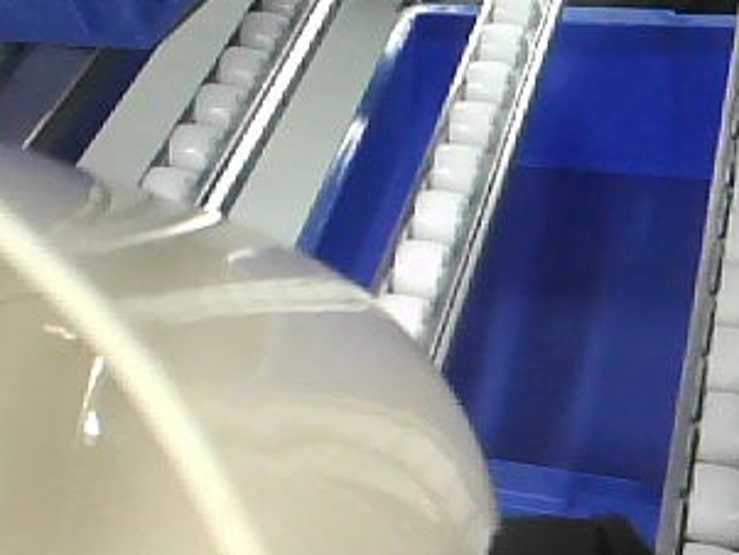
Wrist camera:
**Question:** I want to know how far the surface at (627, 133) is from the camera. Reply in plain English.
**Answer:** The surface at (627, 133) is at a depth of 106.4 centimeters.

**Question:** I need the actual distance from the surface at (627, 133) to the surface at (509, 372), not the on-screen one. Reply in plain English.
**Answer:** Between the surface at (627, 133) and the surface at (509, 372), the distance is 25.2 centimeters.

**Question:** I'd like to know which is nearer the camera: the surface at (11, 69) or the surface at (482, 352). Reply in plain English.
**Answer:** Of the surface at (482, 352) and the surface at (11, 69), the one nearer the lens is the surface at (11, 69).

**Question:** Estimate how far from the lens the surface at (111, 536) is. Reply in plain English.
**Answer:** The distance from the camera to the surface at (111, 536) is 17.5 centimeters.

